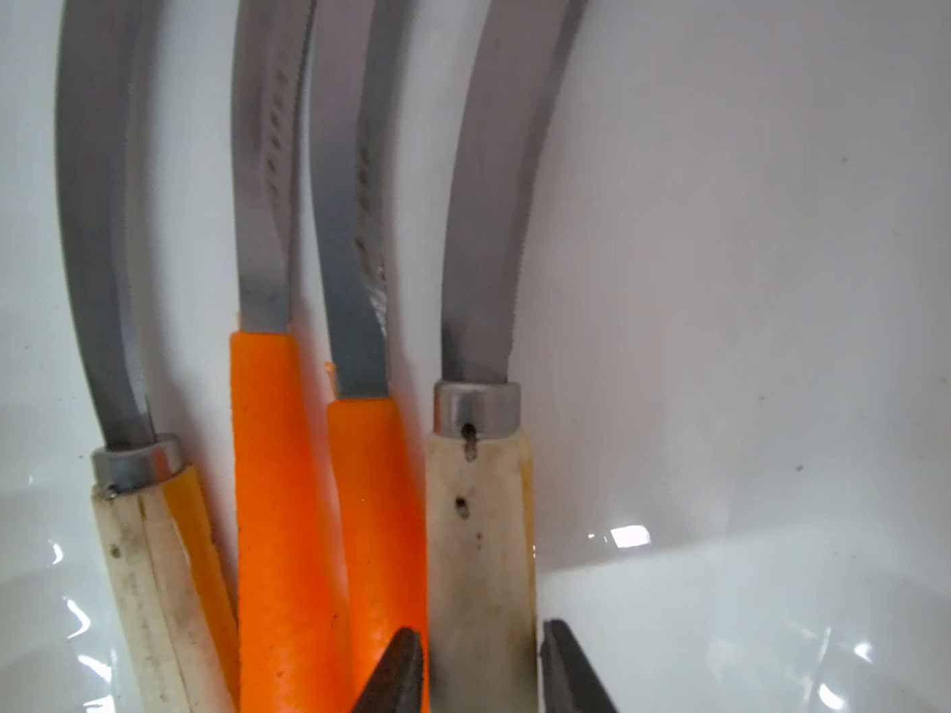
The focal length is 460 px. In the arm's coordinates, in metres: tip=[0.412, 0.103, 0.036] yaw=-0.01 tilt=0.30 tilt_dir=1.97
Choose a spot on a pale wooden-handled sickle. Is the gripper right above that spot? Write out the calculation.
Pale wooden-handled sickle: at (478, 537)
Where the gripper would land: (486, 655)
Error right in the picture ≈ 0.000 m
Error up in the picture ≈ 0.030 m
Picture right, in the arm's axes = (cos(yaw), sin(yaw)) = (cos(-0.01), sin(-0.01)) = (1.000, -0.010)
Picture up, in the arm's axes = (-sin(yaw), cos(yaw)) = (0.010, 1.000)
Move = error right × picture right + error up × picture up = 0.000 × (1.000, -0.010) + 0.030 × (0.010, 1.000) = (0.000, 0.030) m
Target = tip + move = (0.412, 0.103) + (0.000, 0.030) = (0.412, 0.133) m
Distance to move = √(0.000² + 0.030²) = 0.030 m
Lined up (within 0.02 m)? 0.030 ≥ 0.02, so no
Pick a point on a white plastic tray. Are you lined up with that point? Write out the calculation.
White plastic tray: at (835, 354)
Where the gripper would land: (486, 655)
Error right in the picture ≈ 0.066 m
Error up in the picture ≈ 0.058 m
Picture right, in the arm's axes = (cos(yaw), sin(yaw)) = (cos(-0.01), sin(-0.01)) = (1.000, -0.010)
Picture up, in the arm's axes = (-sin(yaw), cos(yaw)) = (0.010, 1.000)
Move = error right × picture right + error up × picture up = 0.066 × (1.000, -0.010) + 0.058 × (0.010, 1.000) = (0.067, 0.057) m
Target = tip + move = (0.412, 0.103) + (0.067, 0.057) = (0.479, 0.160) m
Distance to move = √(0.067² + 0.057²) = 0.088 m
Lined up (within 0.02 m)? 0.088 ≥ 0.02, so no
